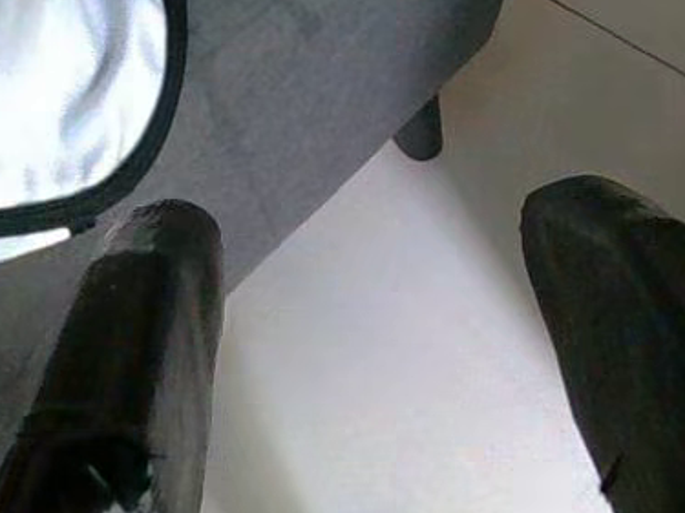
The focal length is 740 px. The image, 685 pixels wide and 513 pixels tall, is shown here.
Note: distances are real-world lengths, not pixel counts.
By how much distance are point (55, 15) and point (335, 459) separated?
0.435 meters

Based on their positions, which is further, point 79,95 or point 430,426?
point 430,426

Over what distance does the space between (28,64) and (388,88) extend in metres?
0.176

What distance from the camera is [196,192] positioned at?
11.54 inches

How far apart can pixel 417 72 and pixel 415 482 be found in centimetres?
33.6

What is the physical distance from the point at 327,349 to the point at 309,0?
14.86 inches

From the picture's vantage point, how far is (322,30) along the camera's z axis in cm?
28.0

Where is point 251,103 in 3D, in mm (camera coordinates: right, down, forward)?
(-35, -58, 280)

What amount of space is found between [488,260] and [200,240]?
0.548m

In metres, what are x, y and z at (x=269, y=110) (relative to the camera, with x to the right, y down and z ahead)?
(-0.029, -0.058, 0.292)

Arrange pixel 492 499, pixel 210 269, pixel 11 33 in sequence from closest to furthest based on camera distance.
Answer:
pixel 210 269, pixel 11 33, pixel 492 499

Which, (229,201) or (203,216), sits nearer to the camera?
(203,216)

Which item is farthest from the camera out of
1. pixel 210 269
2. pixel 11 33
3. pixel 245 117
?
pixel 245 117

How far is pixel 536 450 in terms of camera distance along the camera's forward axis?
1.849 feet

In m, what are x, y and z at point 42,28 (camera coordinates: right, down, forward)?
(-0.087, -0.066, 0.212)

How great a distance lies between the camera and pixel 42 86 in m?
0.218

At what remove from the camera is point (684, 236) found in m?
0.075

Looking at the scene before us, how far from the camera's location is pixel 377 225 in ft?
2.063

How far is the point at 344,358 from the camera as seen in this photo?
60.0 cm

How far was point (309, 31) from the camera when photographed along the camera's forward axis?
27.5 centimetres

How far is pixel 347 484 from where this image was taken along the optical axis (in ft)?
1.866

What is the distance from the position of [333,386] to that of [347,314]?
59mm

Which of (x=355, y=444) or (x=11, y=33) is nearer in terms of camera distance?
(x=11, y=33)
